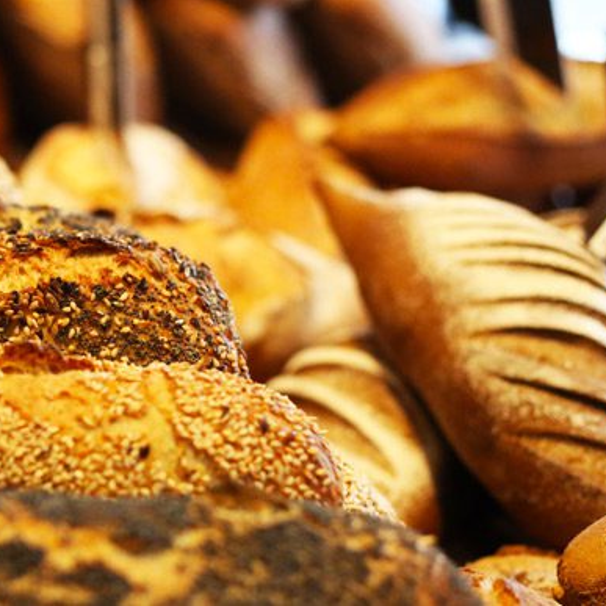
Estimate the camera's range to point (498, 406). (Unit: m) About 1.017 metres from the camera.
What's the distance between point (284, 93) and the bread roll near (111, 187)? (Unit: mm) They're about 262 millimetres apart.
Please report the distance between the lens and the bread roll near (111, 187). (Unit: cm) Roughly 136.6 centimetres.
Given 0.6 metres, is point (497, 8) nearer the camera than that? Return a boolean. False
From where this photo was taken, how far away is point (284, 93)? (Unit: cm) The depth is 156.8 centimetres.
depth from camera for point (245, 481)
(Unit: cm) Its depth is about 79.5 centimetres.
